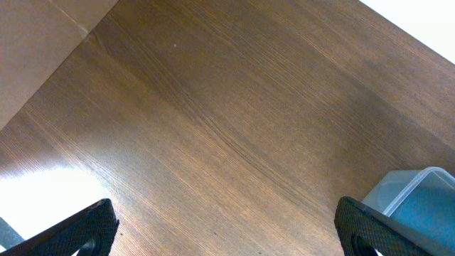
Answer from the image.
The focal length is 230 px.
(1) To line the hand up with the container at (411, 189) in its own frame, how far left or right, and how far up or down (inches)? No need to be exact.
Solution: right: 10 inches; down: 6 inches
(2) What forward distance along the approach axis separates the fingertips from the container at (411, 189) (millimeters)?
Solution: 176 millimeters
